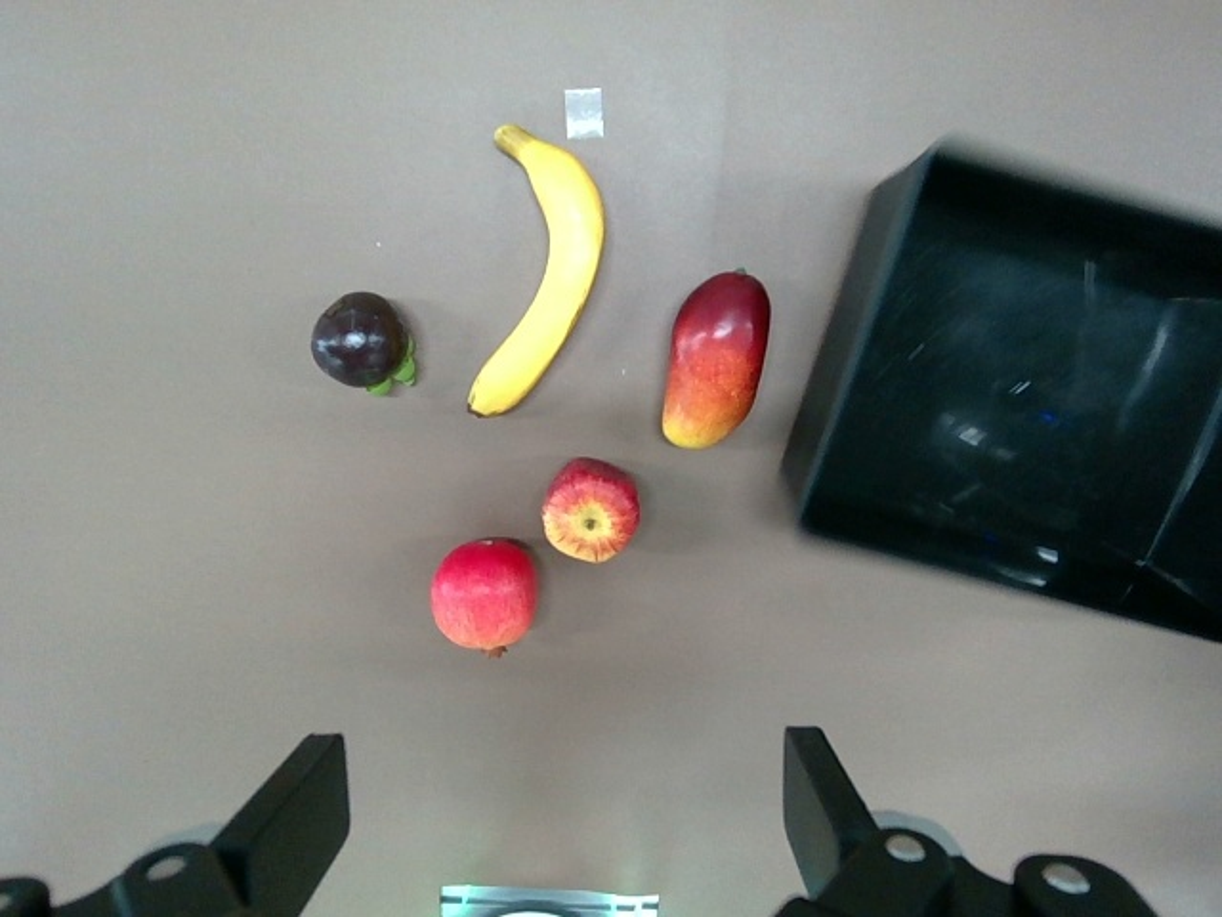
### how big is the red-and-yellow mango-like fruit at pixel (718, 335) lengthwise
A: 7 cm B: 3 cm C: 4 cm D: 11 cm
D

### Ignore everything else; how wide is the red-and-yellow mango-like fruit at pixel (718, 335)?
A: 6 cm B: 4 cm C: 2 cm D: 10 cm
A

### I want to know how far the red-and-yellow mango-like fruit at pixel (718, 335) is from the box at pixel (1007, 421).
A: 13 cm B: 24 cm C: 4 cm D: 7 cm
B

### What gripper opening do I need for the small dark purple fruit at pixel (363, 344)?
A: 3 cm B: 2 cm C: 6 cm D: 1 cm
C

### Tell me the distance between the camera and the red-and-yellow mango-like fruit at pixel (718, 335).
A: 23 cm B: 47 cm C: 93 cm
B

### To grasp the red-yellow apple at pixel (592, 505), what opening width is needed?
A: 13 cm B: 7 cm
B

